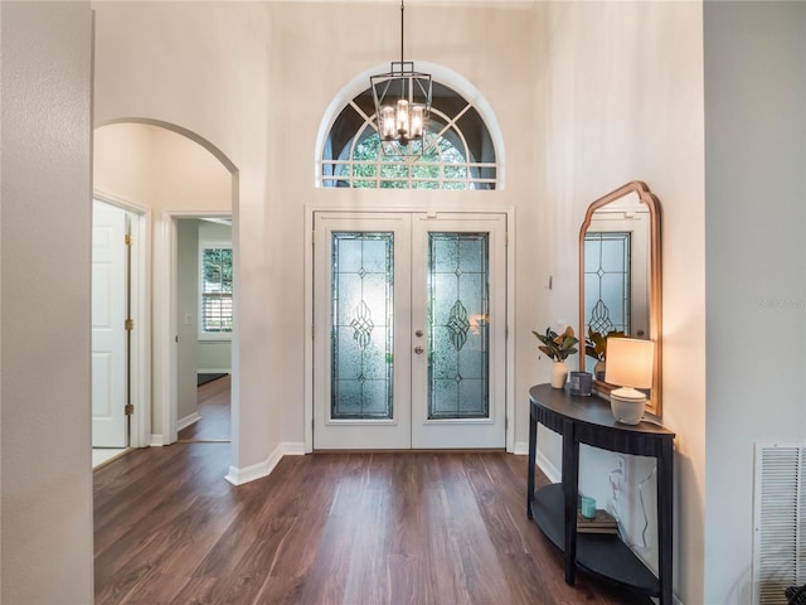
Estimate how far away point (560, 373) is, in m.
2.322
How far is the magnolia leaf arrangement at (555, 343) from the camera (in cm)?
231.2
